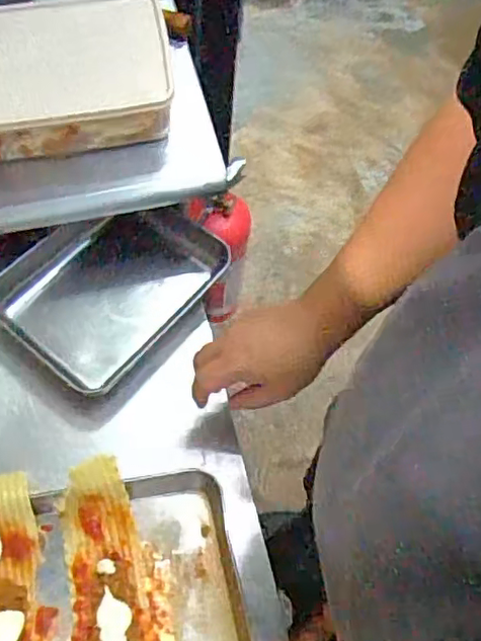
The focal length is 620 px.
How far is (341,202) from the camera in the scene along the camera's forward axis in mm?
1755

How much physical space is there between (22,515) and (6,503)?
0.068ft

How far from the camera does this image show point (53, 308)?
708 millimetres

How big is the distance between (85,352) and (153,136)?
26.2 cm

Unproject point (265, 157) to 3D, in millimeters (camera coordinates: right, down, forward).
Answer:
(64, -464, 1803)

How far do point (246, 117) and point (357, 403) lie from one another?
161.2 centimetres

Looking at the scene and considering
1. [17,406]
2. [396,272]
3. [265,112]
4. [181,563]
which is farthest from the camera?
[265,112]

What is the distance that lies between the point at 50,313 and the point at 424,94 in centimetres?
159.6

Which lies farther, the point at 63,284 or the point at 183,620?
the point at 63,284

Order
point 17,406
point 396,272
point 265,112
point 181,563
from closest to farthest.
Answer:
point 396,272 < point 181,563 < point 17,406 < point 265,112

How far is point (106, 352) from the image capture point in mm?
719

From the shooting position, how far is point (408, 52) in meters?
2.017

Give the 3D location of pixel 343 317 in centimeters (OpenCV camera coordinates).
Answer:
(8.9, -0.2, 57.1)

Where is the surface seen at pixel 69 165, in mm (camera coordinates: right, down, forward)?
(-197, -177, 692)

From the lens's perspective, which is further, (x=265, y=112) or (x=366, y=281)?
(x=265, y=112)

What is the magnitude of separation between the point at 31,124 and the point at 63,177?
0.216 ft

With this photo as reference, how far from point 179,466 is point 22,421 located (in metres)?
0.217

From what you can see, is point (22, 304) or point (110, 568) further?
point (22, 304)

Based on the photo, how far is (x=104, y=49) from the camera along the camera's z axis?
29.30 inches

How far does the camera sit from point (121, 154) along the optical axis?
705mm

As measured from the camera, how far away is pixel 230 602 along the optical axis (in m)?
0.608

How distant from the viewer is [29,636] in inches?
21.50

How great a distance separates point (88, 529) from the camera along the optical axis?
1.960 ft
